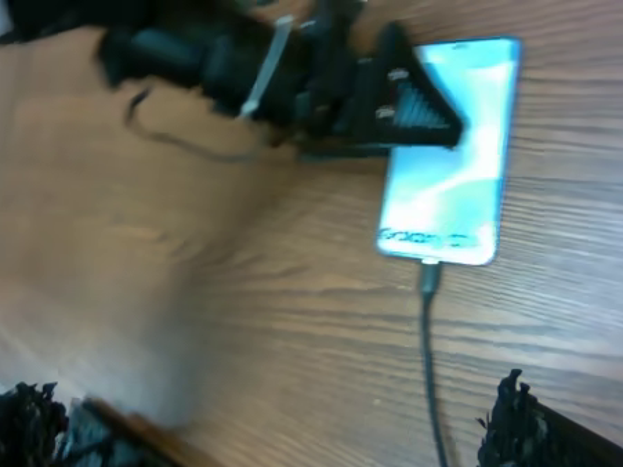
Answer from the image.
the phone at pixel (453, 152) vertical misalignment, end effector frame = 0.2 centimeters up
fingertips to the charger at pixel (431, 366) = 23.7 centimeters
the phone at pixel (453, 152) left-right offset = 12.3 centimeters to the right
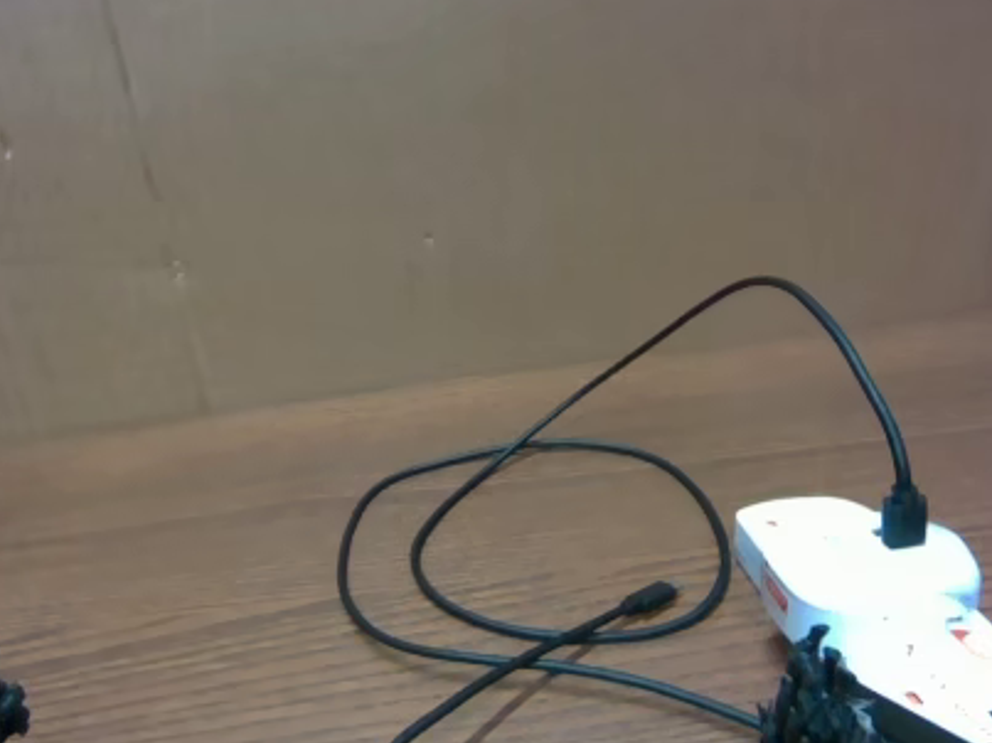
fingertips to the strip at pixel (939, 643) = 27.8 centimeters
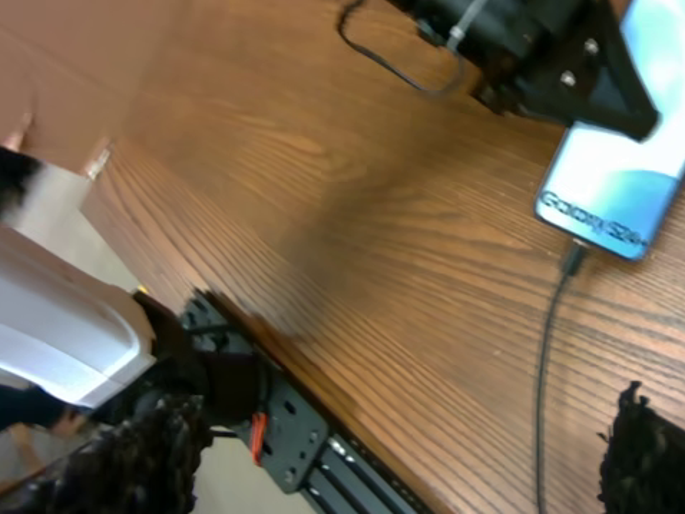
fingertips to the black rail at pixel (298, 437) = 32.8 centimeters
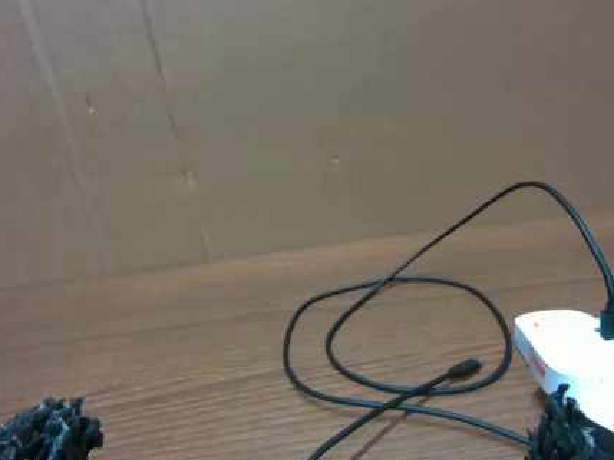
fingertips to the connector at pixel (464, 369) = 29.9 centimeters
